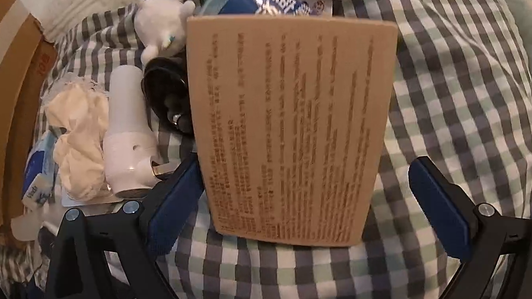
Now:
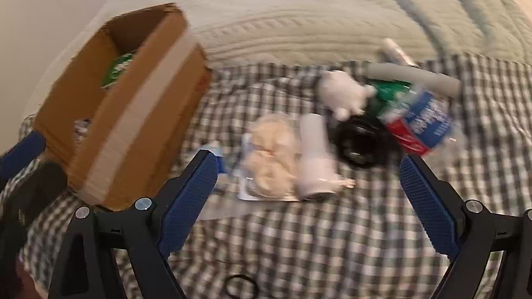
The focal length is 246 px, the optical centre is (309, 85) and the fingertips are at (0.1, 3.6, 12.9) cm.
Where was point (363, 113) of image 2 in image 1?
[181, 46]
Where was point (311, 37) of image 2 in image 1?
out of view
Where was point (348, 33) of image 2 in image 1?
out of view
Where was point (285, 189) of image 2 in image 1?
[90, 187]
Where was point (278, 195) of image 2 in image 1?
[92, 196]
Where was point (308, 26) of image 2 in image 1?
out of view
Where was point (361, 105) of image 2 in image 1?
[176, 33]
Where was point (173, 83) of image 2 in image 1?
[3, 71]
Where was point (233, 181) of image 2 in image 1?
[56, 181]
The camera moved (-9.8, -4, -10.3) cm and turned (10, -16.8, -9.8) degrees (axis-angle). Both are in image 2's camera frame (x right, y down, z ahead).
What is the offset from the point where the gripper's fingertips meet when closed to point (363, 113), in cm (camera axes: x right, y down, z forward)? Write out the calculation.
Same point in image 1: (181, 46)
Lens distortion: too large to triangulate
Depth by eye ≈ 26.4 cm
Right of the camera = (x - centre x) * depth / focal length = (363 - 309) * 26.4 / 246 = 5.8 cm
Down from the camera = (y - centre y) * depth / focal length = (113 - 85) * 26.4 / 246 = 3.0 cm
From the fingertips = (right, down, depth) - fingertips = (5.8, 3.0, 26.4) - (0.1, 3.6, 12.9) = (5.7, -0.6, 13.5) cm
Between the fingers? no
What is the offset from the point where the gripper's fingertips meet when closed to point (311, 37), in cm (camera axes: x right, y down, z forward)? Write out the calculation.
Same point in image 1: out of view, so can't triangulate
Depth by eye ≈ 35.6 cm
Right of the camera ≈ 0.3 cm
Down from the camera ≈ -7.1 cm
From the fingertips = (right, down, depth) - fingertips = (0.3, -7.1, 35.6) - (0.1, 3.6, 12.9) = (0.2, -10.7, 22.7) cm
Between the fingers? no
